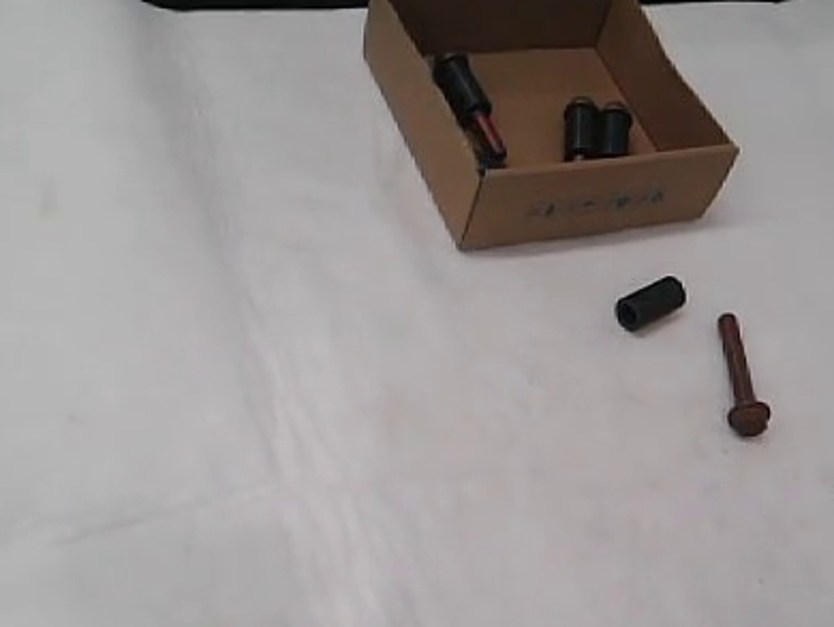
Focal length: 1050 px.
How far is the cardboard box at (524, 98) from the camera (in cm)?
59.2
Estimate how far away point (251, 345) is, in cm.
47.7
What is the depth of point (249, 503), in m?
0.435
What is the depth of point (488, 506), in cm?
46.4
